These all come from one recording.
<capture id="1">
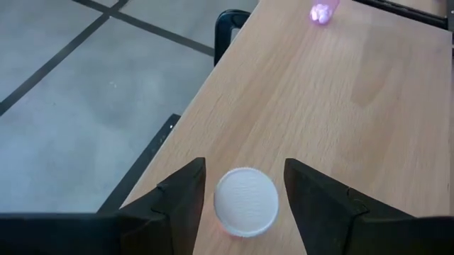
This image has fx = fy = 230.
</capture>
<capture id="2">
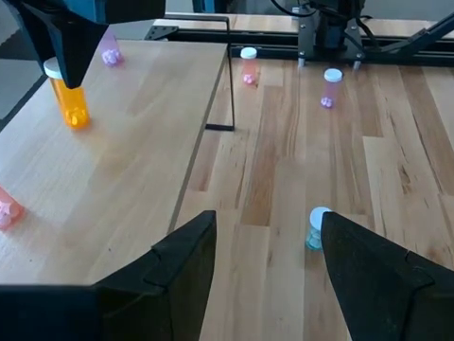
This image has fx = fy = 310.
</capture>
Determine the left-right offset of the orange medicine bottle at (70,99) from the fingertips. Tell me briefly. Estimate: 17.6 cm left.
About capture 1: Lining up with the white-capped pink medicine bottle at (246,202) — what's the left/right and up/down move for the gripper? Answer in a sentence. Adjust 0.3 cm left and 0.1 cm down.
